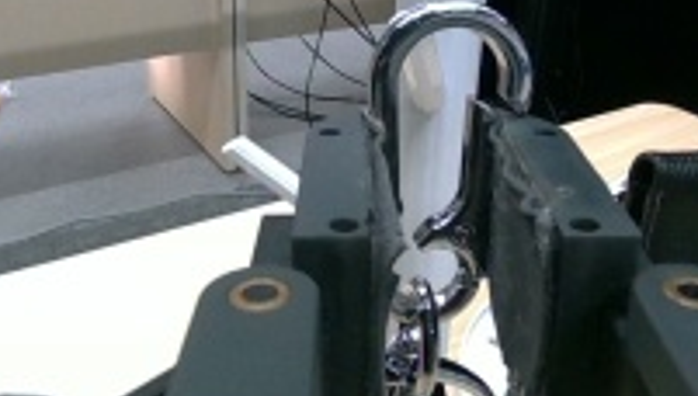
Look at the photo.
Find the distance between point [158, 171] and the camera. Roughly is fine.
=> 214 centimetres from the camera.
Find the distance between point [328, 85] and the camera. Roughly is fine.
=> 245 centimetres from the camera.
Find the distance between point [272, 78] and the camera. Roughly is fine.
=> 235 centimetres from the camera.
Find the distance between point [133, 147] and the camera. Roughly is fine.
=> 225 centimetres from the camera.
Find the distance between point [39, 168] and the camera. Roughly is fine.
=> 211 centimetres from the camera.
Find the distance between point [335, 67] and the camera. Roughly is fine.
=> 235 centimetres from the camera.
